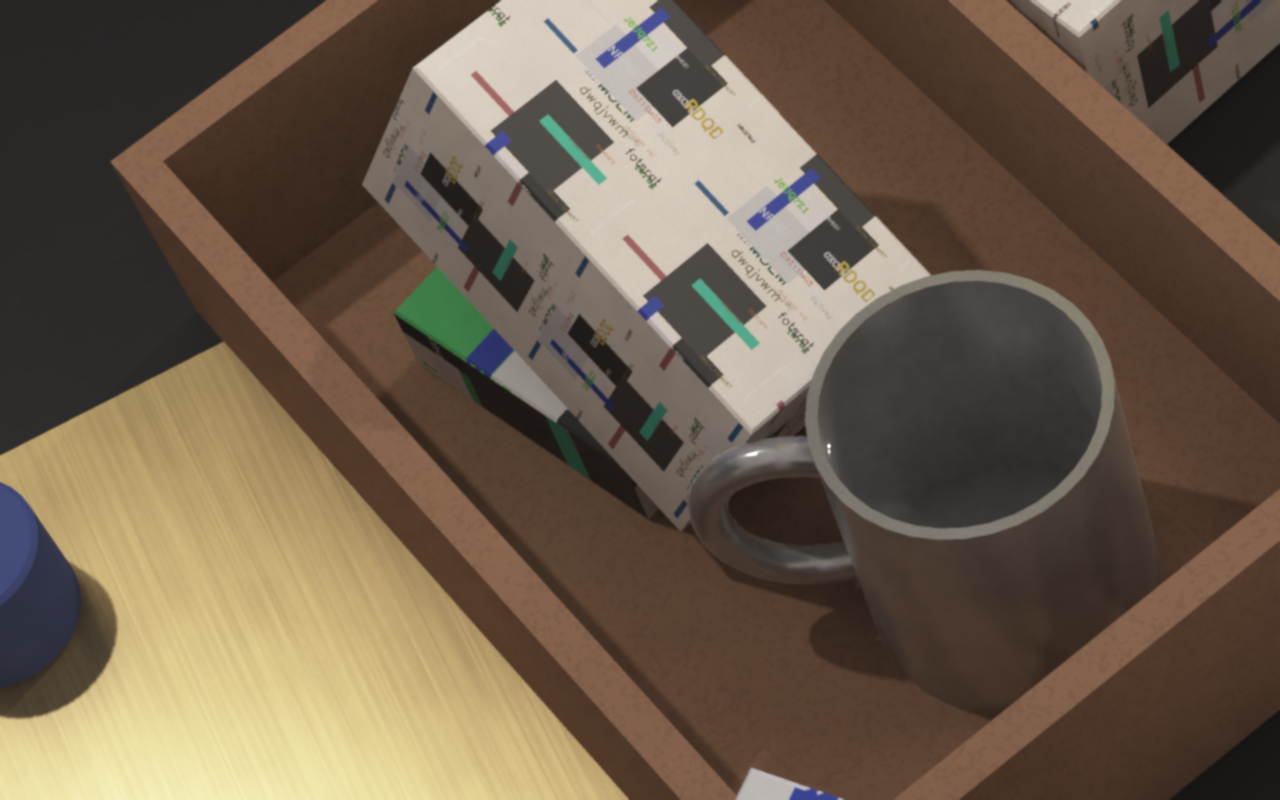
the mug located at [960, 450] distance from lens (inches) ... 44.3
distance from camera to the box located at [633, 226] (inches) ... 42.3
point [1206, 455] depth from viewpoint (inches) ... 44.3
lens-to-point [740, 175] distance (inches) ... 42.7
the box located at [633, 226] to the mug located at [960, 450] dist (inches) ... 4.4
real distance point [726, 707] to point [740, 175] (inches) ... 5.4
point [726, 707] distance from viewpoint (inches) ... 44.1
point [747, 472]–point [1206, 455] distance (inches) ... 5.3
